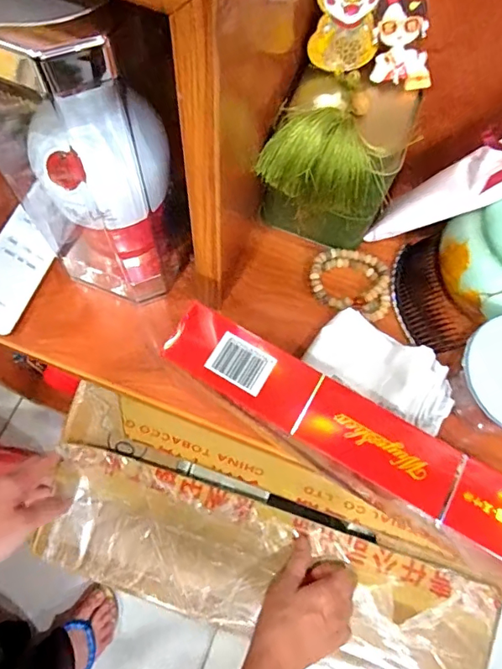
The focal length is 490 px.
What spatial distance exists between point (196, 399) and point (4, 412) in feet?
2.844

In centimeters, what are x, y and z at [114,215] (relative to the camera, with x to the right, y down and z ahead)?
(-9.5, -8.3, 33.9)

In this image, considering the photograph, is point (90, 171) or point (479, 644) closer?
point (90, 171)

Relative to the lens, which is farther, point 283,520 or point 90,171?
point 283,520

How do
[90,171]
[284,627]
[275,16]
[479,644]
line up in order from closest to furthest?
[90,171] < [275,16] < [284,627] < [479,644]

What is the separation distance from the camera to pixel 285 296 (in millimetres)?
453

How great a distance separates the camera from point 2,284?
41.6 centimetres

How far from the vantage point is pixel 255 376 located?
337mm

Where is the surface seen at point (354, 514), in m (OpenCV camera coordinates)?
(0.101, 0.176, 0.490)

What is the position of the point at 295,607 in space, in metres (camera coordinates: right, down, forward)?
(0.038, 0.233, 0.430)

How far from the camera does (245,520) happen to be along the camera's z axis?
0.502 m

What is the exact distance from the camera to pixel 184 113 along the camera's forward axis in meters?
0.236

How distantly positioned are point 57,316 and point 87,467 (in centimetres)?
16.0

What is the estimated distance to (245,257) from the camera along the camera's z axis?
460 millimetres

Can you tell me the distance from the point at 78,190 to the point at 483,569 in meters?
0.482

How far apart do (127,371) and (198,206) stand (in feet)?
0.588

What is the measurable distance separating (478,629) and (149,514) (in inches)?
12.97

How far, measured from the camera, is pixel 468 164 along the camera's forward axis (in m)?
0.388

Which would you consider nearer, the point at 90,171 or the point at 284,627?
the point at 90,171

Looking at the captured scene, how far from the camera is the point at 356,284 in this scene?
1.509 ft

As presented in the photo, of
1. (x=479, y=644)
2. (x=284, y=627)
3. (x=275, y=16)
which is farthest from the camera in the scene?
(x=479, y=644)

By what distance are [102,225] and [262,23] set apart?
0.189 metres

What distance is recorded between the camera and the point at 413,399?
1.277ft
